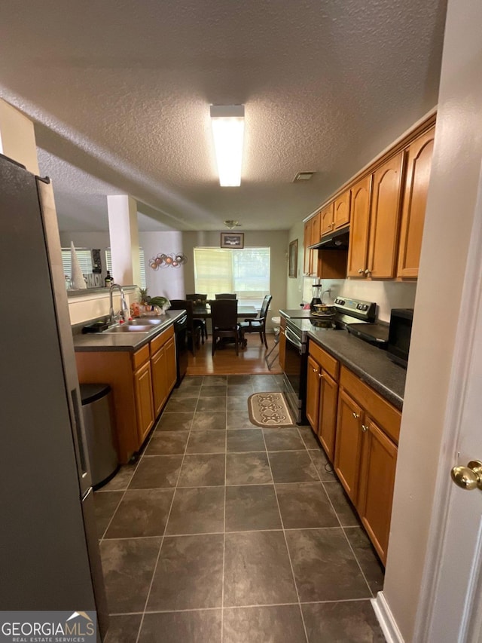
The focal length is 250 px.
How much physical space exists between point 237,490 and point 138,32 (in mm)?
2378

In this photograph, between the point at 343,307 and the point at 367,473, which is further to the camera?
the point at 343,307

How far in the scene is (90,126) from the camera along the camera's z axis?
1578 mm

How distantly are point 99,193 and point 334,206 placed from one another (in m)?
2.68

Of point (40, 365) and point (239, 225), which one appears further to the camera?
point (239, 225)

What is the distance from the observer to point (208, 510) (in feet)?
5.12

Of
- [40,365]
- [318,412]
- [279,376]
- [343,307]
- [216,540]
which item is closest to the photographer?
[40,365]

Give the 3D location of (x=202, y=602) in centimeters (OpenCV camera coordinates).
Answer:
(-17, 123, 111)

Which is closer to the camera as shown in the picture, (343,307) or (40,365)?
(40,365)

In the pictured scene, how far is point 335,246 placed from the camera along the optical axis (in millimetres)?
2838

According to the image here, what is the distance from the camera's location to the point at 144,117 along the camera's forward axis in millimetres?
1482

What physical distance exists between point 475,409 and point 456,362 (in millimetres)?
119

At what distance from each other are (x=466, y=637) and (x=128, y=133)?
8.74 ft

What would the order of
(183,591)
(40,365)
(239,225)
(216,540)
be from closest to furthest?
(40,365)
(183,591)
(216,540)
(239,225)

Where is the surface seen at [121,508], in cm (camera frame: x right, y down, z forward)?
(-75, 117, 158)

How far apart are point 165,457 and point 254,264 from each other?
473cm

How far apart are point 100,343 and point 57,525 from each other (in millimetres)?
1312

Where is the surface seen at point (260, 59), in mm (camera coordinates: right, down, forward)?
(85, -1117, 1084)

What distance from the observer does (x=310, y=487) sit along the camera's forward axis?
68.3 inches

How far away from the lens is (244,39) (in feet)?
3.24

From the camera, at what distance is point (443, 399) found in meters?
0.74

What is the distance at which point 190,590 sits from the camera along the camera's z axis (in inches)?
45.6

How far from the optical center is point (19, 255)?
64cm
